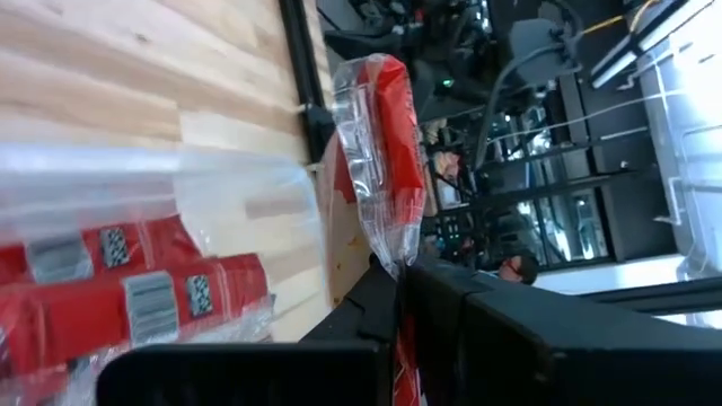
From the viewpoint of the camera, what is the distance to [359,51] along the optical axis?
40.9cm

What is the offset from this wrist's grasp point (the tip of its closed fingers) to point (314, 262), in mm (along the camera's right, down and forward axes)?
(-96, 77, 521)

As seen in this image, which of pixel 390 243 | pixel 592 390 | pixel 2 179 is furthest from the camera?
pixel 2 179

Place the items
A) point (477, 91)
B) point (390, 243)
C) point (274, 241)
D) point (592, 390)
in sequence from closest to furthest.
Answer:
1. point (592, 390)
2. point (390, 243)
3. point (477, 91)
4. point (274, 241)

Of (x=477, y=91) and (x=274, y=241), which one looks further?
(x=274, y=241)

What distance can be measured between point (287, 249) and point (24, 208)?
343mm

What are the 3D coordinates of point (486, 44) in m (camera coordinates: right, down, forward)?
(0.124, -0.163, 0.366)

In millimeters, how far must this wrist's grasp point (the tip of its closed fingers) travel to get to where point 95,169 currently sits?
309

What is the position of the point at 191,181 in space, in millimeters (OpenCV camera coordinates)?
(-194, -28, 408)

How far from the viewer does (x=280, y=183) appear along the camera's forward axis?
1.957 feet

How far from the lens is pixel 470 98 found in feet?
1.289

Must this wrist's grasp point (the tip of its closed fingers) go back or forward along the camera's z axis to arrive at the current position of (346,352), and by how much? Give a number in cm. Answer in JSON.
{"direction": "back", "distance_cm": 7.5}

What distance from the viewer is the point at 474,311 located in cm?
6.0

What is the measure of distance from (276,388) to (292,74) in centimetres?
78.0

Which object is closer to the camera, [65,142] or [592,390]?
[592,390]

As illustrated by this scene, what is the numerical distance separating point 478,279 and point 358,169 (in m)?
0.043

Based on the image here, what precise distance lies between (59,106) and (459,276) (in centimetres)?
34.8

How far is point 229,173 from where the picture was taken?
48.1 centimetres

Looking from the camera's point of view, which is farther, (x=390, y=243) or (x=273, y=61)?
(x=273, y=61)

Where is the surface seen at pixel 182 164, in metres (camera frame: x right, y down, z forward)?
(-0.201, -0.047, 0.401)

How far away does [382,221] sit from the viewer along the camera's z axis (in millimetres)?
97

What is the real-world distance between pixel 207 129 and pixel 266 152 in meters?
0.127

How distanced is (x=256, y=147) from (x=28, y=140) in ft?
1.016

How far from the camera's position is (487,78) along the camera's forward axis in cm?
37.8

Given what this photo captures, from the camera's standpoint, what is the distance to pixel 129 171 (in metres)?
0.335

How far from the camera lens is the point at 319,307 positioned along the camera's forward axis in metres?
0.613

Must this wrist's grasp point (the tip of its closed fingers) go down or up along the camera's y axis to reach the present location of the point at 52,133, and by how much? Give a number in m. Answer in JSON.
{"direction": "up", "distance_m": 0.075}
